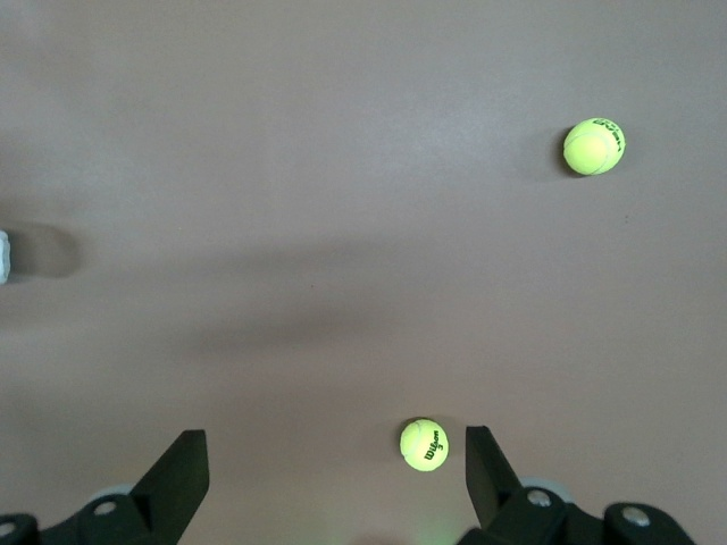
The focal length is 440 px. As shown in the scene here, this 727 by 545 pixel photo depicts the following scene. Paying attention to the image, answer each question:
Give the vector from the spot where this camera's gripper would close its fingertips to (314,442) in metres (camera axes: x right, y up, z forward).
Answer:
(-0.069, -0.196, 0.504)

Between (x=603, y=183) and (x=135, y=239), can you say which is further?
(x=135, y=239)

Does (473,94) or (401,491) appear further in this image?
(401,491)

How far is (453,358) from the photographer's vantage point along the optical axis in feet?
2.06

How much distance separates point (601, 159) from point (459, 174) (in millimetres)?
166

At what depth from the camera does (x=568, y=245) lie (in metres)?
0.59

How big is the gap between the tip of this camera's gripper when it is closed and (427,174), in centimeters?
46.3

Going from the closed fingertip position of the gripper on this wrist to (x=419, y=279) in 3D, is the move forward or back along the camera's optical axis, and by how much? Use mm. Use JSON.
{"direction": "forward", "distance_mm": 443}

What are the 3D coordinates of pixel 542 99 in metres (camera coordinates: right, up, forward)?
(0.222, 0.221, 0.550)

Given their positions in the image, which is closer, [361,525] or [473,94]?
[473,94]

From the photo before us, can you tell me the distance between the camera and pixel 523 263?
59.6cm

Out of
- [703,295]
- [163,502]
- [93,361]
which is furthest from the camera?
[93,361]

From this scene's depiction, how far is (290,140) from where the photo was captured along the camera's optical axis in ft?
1.89

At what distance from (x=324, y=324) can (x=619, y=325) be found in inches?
16.26

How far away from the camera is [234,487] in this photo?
0.69 meters

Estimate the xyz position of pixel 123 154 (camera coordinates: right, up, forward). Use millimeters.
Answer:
(-328, 161, 588)

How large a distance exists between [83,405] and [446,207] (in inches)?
24.56

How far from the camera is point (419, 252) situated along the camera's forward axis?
0.60 m

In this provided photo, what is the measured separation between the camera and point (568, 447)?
2.138 ft

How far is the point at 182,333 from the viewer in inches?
25.17

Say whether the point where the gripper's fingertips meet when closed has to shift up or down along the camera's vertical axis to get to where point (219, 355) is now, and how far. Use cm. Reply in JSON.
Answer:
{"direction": "down", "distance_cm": 6.0}

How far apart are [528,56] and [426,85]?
0.13 metres

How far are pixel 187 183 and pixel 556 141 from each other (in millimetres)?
488

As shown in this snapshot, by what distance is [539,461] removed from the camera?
0.66m

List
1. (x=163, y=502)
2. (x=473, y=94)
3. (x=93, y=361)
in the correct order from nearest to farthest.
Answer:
(x=163, y=502) < (x=473, y=94) < (x=93, y=361)

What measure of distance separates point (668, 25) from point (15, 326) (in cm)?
97.3

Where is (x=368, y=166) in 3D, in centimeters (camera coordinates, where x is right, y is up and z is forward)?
(0.3, 14.2, 57.7)
